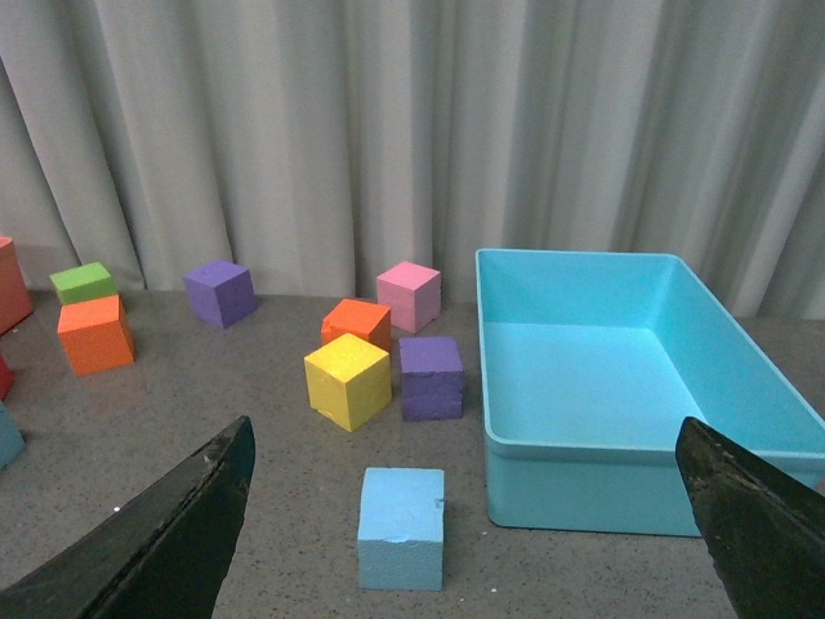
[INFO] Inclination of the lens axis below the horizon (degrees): 30 deg
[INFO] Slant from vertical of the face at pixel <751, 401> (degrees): 5 deg
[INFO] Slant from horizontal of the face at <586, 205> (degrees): 90 deg
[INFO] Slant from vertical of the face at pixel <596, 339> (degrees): 89 deg
